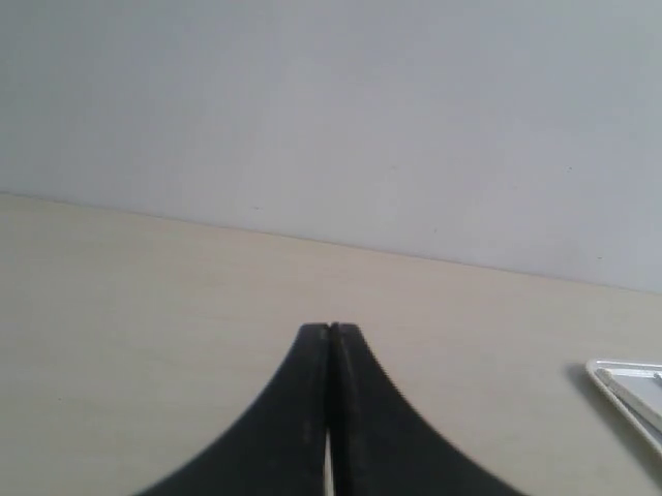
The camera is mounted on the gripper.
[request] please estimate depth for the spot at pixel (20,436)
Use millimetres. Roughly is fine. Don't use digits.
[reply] Three hundred forty-one millimetres
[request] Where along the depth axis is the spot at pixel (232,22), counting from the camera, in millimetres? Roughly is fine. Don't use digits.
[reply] Five hundred eighty-five millimetres
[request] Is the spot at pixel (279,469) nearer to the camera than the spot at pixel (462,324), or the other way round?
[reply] The spot at pixel (279,469)
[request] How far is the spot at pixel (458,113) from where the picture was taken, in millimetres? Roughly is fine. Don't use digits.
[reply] Six hundred forty-one millimetres
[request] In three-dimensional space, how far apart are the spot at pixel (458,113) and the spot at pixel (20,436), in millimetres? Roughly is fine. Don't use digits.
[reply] Five hundred fifty-one millimetres
